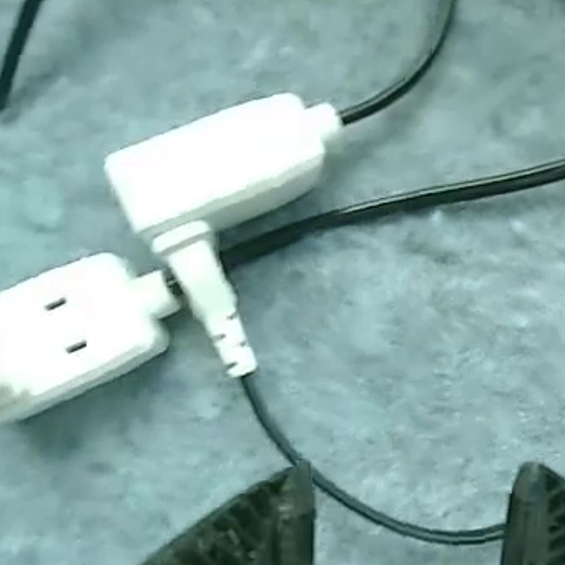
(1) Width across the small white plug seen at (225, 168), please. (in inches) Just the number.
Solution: 1.0
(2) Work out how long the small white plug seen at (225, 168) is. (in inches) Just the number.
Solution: 2.2
